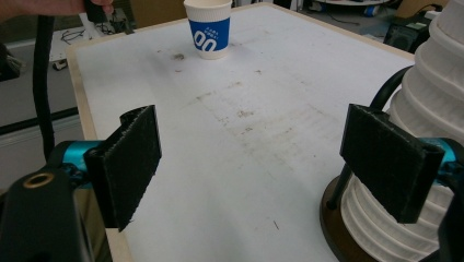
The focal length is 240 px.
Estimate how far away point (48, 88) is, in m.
1.644
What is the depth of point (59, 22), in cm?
231.3
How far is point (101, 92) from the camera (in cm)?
36.8
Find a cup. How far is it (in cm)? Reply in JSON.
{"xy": [208, 12], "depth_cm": 37.2}
